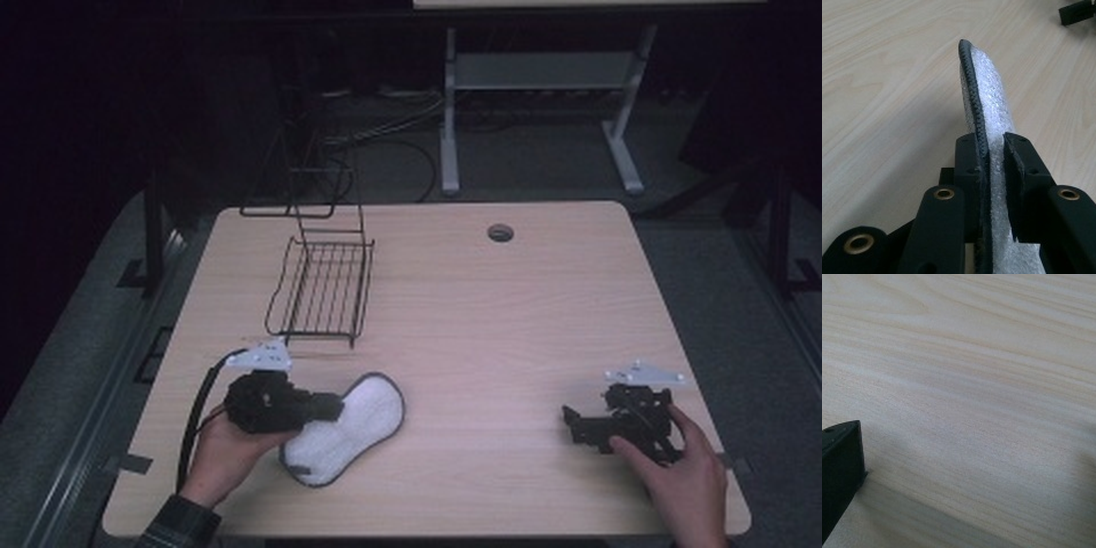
**Does the spot at (955, 251) sit beyond the 0.9in mark from the camera? Yes or no?**
yes

**Tell me by how much the spot at (1043, 72) is farther from the camera than the insole near (992, 97). I need it in inches. Answer in a sentence.**
Depth-wise, the spot at (1043, 72) exceeds the insole near (992, 97) by 5.8in.

**Tell me: the spot at (909, 137) or the spot at (1005, 187), which is nearer the camera? Answer in a sentence.**
From the camera's viewpoint, the closer of the spot at (909, 137) and the spot at (1005, 187) is the spot at (1005, 187).

**I'm trying to figure out if the spot at (1040, 154) or the spot at (946, 218) is closer to the camera. Which? Answer in a sentence.**
Comparing how far the spot at (1040, 154) and the spot at (946, 218) are from the camera, the nearer is the spot at (946, 218).

**What distance separates the spot at (861, 190) from the camera (inches)? Answer in a sentence.**
The spot at (861, 190) is at a depth of 6.1in.

**Roughly how far is the spot at (1040, 154) from the insole near (992, 97) in the actual scene (inches)? Answer in a sentence.**
The distance from the spot at (1040, 154) to the insole near (992, 97) is 4.2in.

